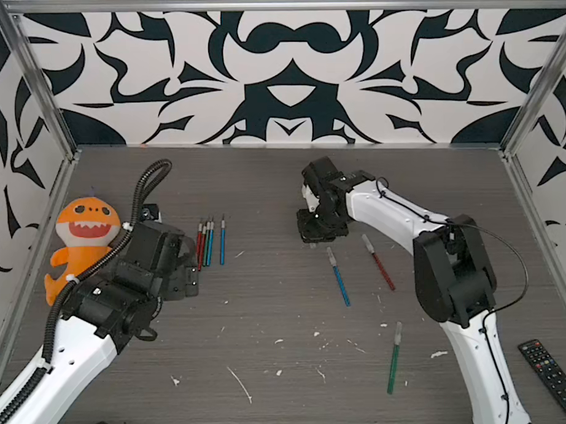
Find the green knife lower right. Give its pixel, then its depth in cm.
(398, 337), 90.2 cm
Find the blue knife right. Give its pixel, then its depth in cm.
(342, 286), 98.6 cm
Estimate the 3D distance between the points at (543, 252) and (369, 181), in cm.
56.7
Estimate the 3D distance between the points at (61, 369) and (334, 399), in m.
0.528
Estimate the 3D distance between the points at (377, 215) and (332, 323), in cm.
30.6
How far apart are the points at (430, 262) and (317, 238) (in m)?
0.363
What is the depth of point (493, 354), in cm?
63.9
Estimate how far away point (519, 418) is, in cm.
66.2
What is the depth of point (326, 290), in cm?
97.4
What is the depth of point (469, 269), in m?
0.638
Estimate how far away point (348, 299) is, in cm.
96.6
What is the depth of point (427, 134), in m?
1.254
